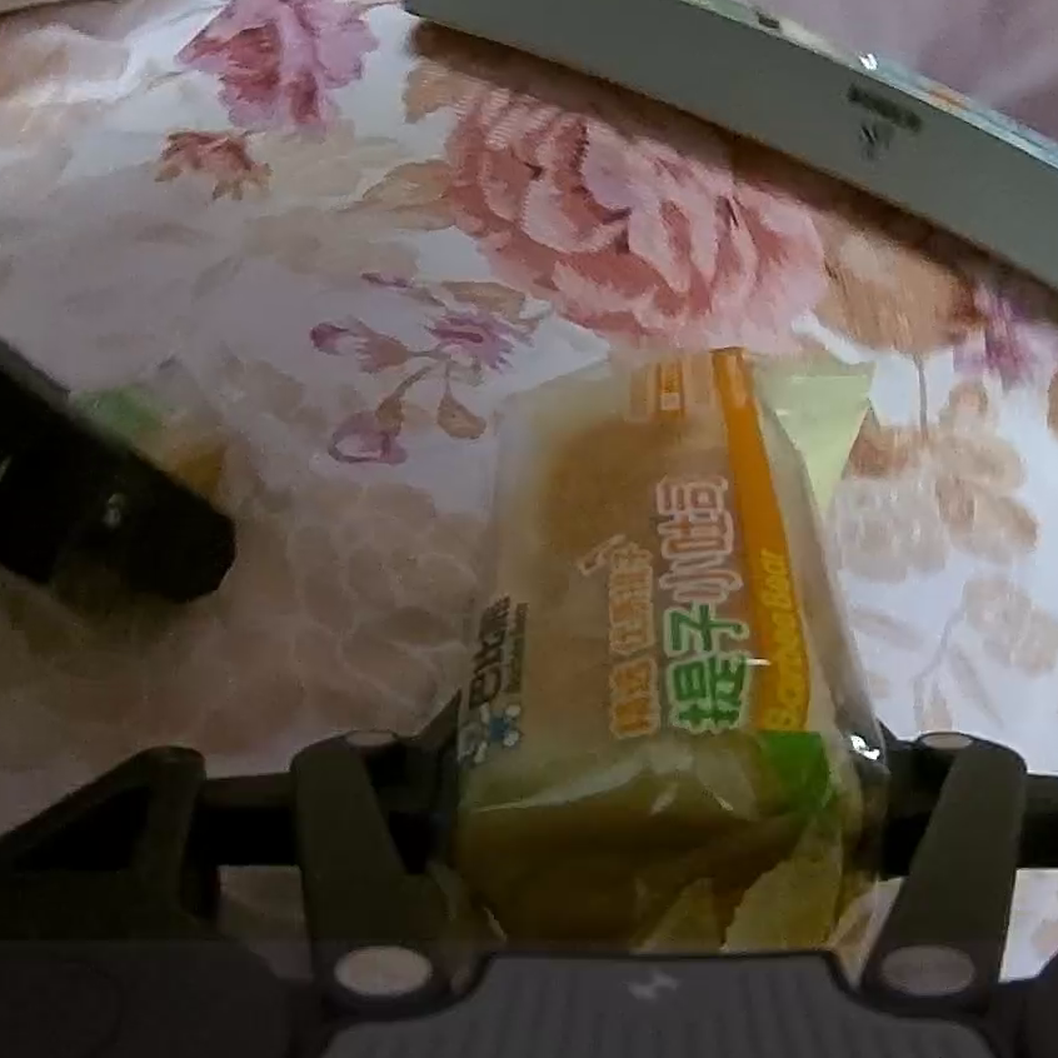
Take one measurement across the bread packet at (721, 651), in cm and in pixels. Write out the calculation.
True span ≈ 4.6 cm
Edges: (478, 640), (854, 657)
Apparent span = sqrt((854 - 478)^2 + (657 - 640)^2) = 376 px
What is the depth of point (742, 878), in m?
0.09
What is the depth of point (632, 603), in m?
0.11
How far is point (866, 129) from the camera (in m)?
0.27
